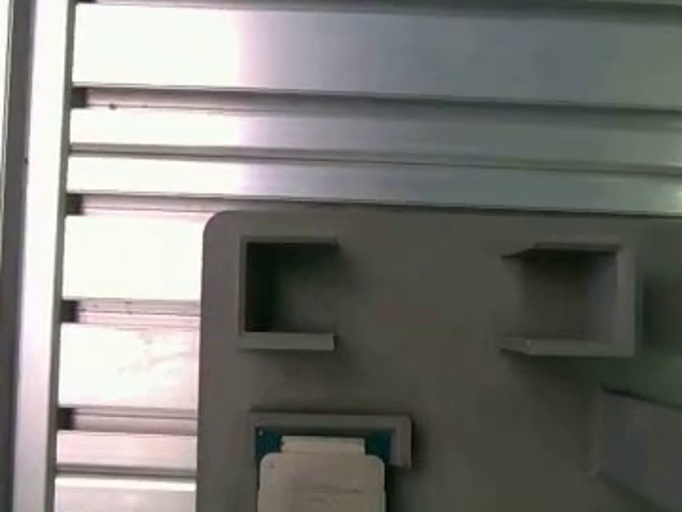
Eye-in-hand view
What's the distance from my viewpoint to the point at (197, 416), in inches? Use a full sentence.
Looking through the camera, the point at (197, 416) is about 10.8in away.
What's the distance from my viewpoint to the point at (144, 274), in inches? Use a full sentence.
Looking through the camera, the point at (144, 274) is about 10.9in away.
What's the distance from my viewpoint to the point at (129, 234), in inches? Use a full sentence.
Looking through the camera, the point at (129, 234) is about 10.9in away.
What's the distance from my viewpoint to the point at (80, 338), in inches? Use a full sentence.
Looking through the camera, the point at (80, 338) is about 10.8in away.
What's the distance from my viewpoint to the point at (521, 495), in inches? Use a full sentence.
Looking through the camera, the point at (521, 495) is about 10.6in away.
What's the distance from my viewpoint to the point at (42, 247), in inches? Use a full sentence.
Looking through the camera, the point at (42, 247) is about 10.8in away.
